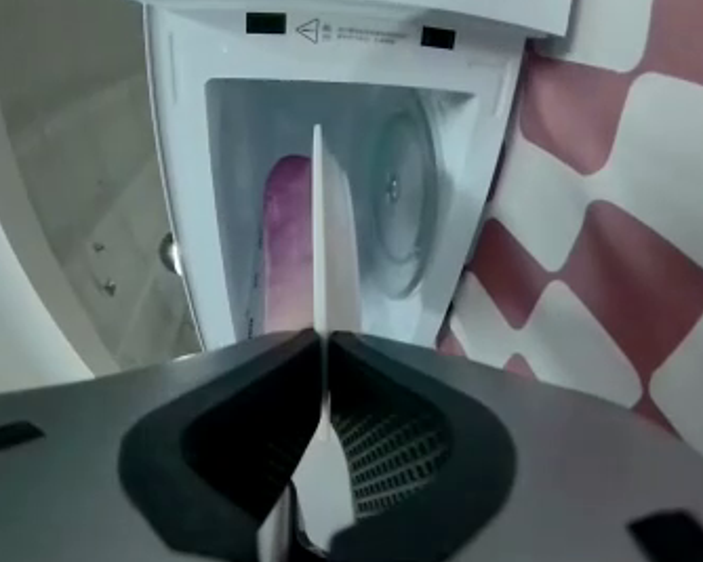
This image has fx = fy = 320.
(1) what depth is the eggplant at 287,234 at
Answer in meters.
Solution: roughly 0.161 m
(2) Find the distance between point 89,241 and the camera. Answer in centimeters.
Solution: roughly 273.4 cm
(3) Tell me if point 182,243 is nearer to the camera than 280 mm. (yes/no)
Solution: yes
